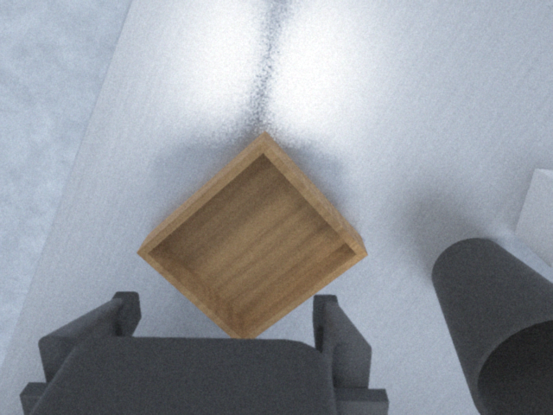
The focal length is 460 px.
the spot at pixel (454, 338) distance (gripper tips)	6 inches
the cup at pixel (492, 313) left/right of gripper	right
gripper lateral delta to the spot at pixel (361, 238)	right by 3 inches
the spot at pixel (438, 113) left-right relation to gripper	right
